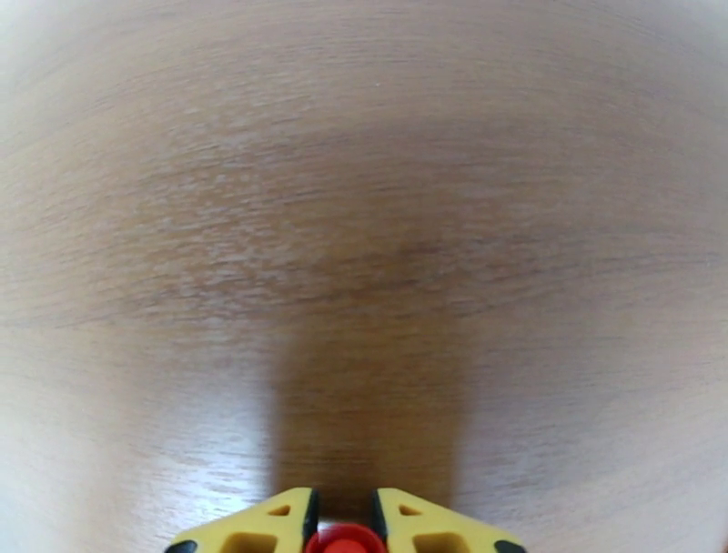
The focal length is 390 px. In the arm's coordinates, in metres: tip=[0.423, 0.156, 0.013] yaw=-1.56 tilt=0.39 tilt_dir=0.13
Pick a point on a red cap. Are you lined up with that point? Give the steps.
Red cap: at (339, 538)
Going straight down, the gripper lands at: (364, 493)
Error right in the picture ≈ -0.005 m
Error up in the picture ≈ -0.004 m
Picture right, in the arm's axes = (cos(yaw), sin(yaw)) = (cos(-1.56), sin(-1.56)) = (0.011, -1.000)
Picture up, in the arm's axes = (-sin(yaw), cos(yaw)) = (1.000, 0.011)
Move = error right × picture right + error up × picture up = -0.005 × (0.011, -1.000) + (-0.004) × (1.000, 0.011) = (-0.004, 0.005) m
Target = tip + move = (0.423, 0.156) + (-0.004, 0.005) = (0.419, 0.161) m
Distance to move = √((-0.004)² + 0.005²) = 0.006 m
Lined up (within 0.02 m)? 0.006 < 0.02, so yes
